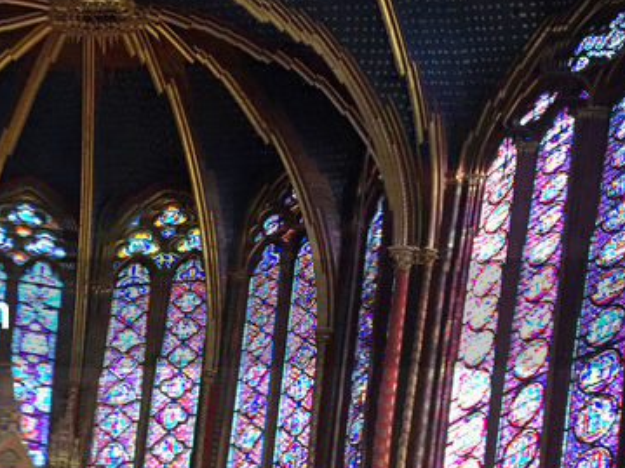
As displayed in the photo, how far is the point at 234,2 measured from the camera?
21.4 metres

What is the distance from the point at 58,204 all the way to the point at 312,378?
3958 mm

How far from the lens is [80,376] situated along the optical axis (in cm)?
2383

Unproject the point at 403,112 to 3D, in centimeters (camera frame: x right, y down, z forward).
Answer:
(85, -115, 2103)

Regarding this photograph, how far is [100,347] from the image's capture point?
24198mm

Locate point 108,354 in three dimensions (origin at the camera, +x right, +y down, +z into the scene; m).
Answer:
(-2.24, 1.32, 24.25)

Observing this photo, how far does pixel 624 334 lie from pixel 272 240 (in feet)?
21.3

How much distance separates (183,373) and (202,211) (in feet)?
5.79

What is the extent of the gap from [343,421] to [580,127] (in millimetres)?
3805

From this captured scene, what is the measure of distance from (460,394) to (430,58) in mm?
3223

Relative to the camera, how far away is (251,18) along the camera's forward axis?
21.6 m

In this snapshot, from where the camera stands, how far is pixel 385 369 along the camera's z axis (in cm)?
2042

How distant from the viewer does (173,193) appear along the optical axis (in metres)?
24.7

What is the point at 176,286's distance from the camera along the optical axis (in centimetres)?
2456

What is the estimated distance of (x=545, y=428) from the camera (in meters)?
18.6

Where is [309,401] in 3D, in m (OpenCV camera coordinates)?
(-0.04, 1.71, 22.71)

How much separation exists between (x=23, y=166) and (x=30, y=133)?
1.53 ft

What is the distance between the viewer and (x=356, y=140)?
75.7ft

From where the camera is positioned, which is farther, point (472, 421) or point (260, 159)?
point (260, 159)

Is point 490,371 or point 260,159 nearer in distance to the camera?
point 490,371
